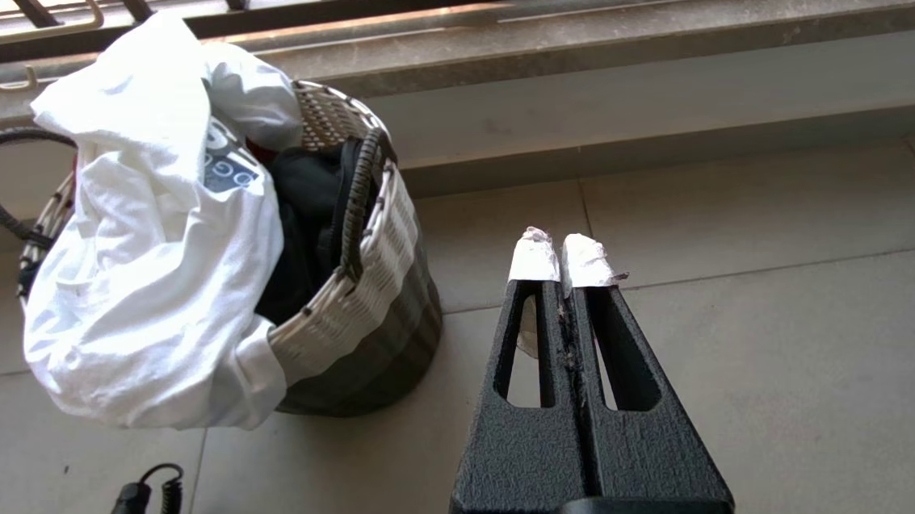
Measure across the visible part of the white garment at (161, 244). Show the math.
Real size ≈ 34.6 cm
Endpoints: (155, 426), (169, 16)
Apparent size = √((169 − 155)² + (426 − 16)²) = 410 px
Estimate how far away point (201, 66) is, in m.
0.447
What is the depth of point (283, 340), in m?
0.417
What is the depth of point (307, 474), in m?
0.674
